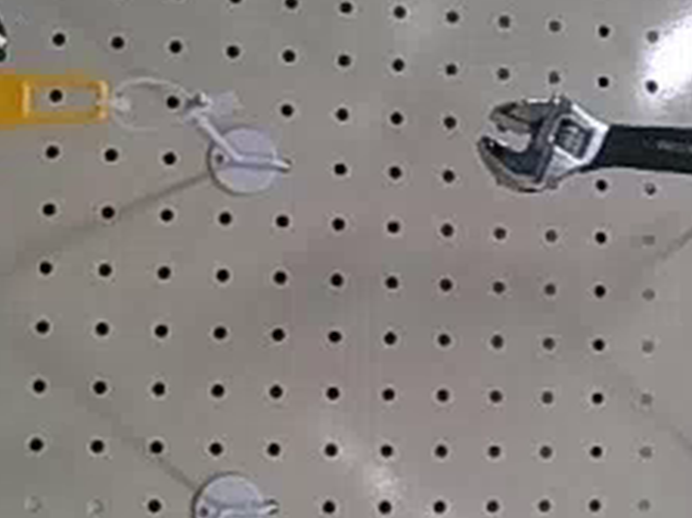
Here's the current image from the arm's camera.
The spot at pixel 1,113 appears at a camera distance of 25.3 cm.
Depth comparison of the spot at pixel 467,75 and the spot at pixel 107,488: the farther is the spot at pixel 467,75.
Of the pair the spot at pixel 619,41 and the spot at pixel 252,497, the one farther out is the spot at pixel 619,41.
The scene depth at the spot at pixel 631,249 is 37.2 cm.
From the viewpoint of this photo, the spot at pixel 321,103 is 35.5 cm away.
